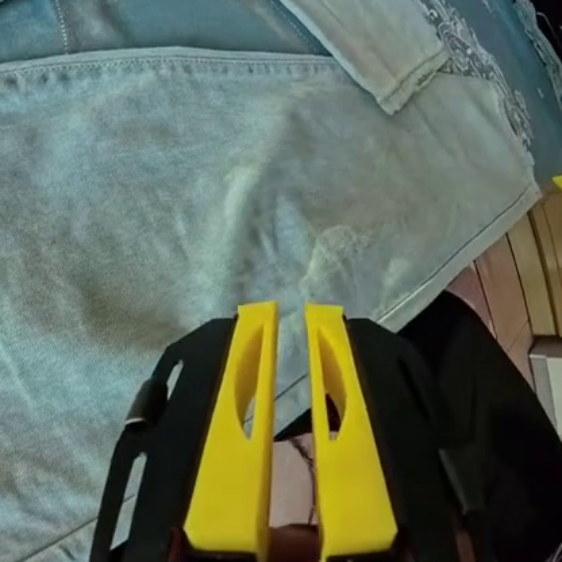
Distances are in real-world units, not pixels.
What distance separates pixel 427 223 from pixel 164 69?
36.0 centimetres

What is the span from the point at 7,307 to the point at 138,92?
221mm

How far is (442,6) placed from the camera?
63.3 centimetres

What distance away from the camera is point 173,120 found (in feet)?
1.102

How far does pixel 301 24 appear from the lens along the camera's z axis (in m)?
0.432

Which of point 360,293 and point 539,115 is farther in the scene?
point 539,115

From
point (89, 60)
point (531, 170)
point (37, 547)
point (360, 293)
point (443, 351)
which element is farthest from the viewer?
point (531, 170)

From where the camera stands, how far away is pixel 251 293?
355 millimetres

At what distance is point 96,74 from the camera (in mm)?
303

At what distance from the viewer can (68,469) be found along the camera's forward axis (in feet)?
0.829

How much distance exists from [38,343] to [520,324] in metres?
2.356

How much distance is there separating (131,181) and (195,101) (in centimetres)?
10.4

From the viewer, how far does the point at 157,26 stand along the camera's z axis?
339 millimetres

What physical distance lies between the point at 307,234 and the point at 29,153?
274 mm

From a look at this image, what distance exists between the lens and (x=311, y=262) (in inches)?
15.30

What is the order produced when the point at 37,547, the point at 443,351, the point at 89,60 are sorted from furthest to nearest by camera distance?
1. the point at 443,351
2. the point at 89,60
3. the point at 37,547

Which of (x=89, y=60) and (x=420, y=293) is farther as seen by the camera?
(x=420, y=293)

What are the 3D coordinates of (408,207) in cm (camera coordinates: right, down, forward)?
(16.1, -9.6, 46.3)

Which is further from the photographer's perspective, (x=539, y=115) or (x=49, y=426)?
(x=539, y=115)

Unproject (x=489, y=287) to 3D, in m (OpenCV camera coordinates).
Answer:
(1.084, 0.012, 1.799)

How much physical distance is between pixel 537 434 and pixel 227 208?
532mm

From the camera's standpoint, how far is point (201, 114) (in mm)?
350

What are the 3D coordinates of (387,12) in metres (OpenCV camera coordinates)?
(0.164, -0.436, 0.518)
